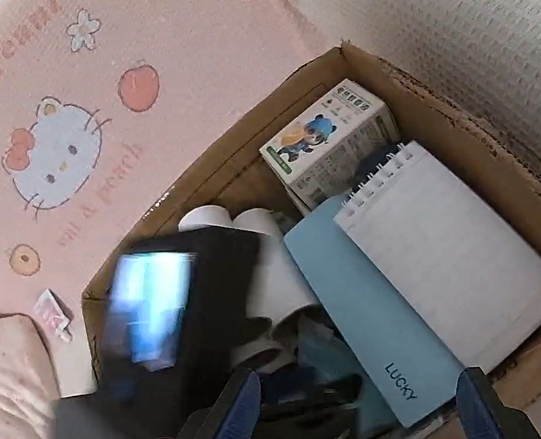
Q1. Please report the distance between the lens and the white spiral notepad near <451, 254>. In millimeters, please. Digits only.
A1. 180

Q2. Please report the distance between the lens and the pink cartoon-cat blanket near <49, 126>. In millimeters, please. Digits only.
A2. 469

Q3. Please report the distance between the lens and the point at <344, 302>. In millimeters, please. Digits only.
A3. 218

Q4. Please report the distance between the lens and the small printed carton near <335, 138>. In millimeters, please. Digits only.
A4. 232

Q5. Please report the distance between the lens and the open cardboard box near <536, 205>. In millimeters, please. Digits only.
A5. 141

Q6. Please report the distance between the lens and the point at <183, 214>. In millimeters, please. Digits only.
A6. 289

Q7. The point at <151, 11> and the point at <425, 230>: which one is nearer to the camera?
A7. point at <425, 230>

